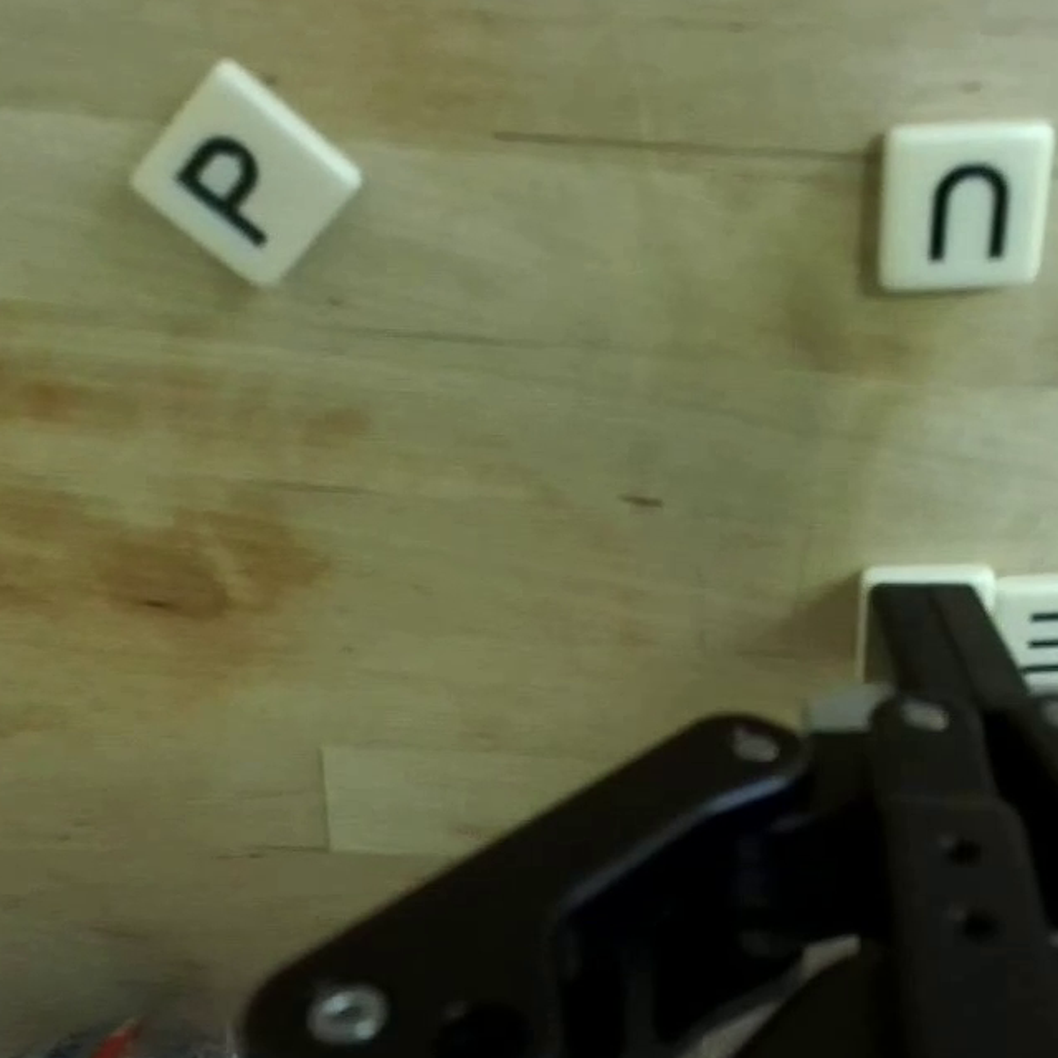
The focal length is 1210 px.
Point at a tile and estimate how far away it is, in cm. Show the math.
Position in the image: (245, 176)
Edge pixels: (192, 238), (297, 116)
Size in the image = sqrt((297 - 192)**2 + (238 - 116)**2) = 161 px
True size ~ 1.9 cm
Depth = focal length * true size / size in the image = 1210 * 1.9 / 161 = 14.3 cm
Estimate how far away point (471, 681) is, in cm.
18.2
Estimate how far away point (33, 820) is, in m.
0.196
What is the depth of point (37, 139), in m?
0.137
